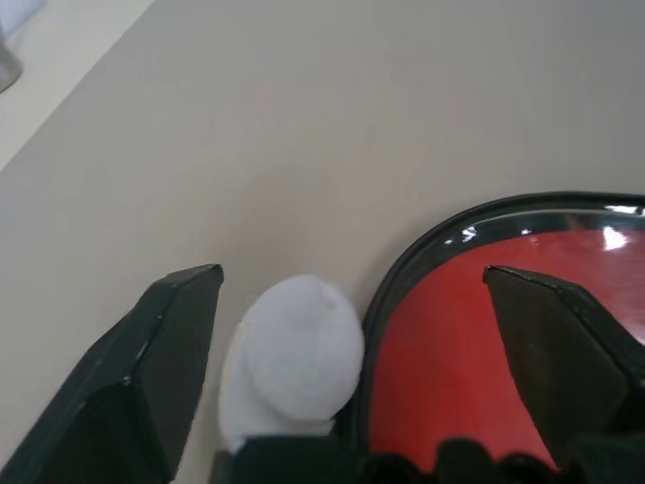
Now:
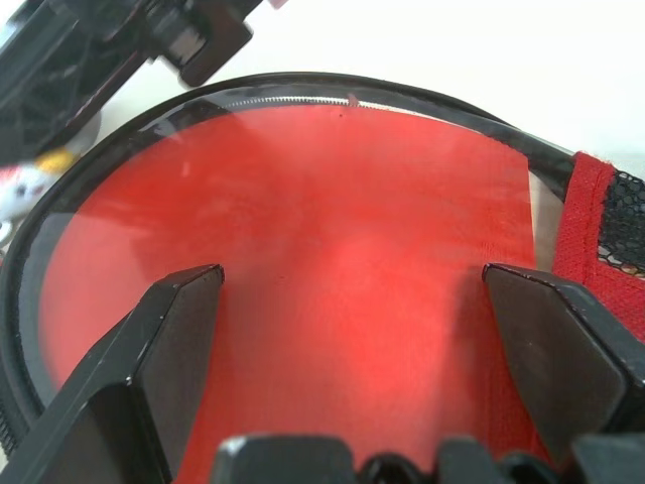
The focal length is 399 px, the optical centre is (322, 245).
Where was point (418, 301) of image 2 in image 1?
out of view
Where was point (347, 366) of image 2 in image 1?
out of view
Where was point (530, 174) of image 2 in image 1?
out of view
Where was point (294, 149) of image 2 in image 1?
hidden
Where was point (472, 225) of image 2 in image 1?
out of view
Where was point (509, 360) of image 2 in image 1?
on the gripper
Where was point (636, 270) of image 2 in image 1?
out of view
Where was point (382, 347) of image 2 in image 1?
out of view
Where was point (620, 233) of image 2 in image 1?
out of view
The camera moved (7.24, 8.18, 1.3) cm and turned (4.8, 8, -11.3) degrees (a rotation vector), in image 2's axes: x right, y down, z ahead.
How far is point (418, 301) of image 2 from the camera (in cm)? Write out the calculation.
Same point in image 1: out of view, so can't triangulate
Estimated depth ≈ 10.1 cm
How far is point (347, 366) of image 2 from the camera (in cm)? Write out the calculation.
Same point in image 1: out of view, so can't triangulate
Estimated depth ≈ 9.4 cm
